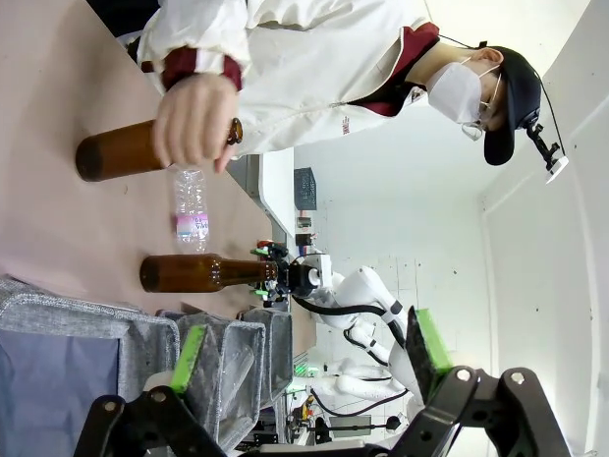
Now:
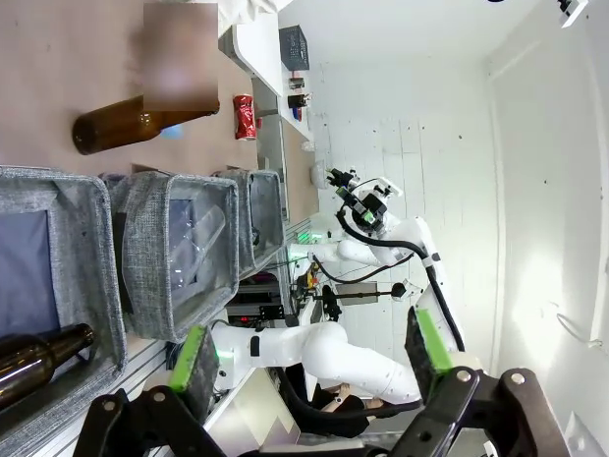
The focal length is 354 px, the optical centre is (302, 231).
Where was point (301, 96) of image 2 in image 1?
[307, 235]
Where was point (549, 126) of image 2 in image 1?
[540, 256]
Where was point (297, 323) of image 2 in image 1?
hidden
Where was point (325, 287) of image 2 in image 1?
[319, 419]
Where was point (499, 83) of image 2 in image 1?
[492, 217]
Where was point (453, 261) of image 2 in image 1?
hidden
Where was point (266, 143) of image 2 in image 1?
hidden
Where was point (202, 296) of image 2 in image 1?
[226, 423]
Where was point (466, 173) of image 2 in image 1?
[460, 307]
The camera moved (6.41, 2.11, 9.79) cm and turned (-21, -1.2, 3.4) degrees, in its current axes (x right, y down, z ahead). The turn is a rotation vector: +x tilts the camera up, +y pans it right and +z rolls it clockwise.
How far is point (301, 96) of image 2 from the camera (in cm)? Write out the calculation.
In image 1: (307, 235)
Lens distortion: too large to triangulate
Depth by eye ≈ 203.3 cm
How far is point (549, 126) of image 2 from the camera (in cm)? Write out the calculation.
In image 1: (540, 256)
Lens distortion: too large to triangulate
Depth by eye ≈ 204.1 cm
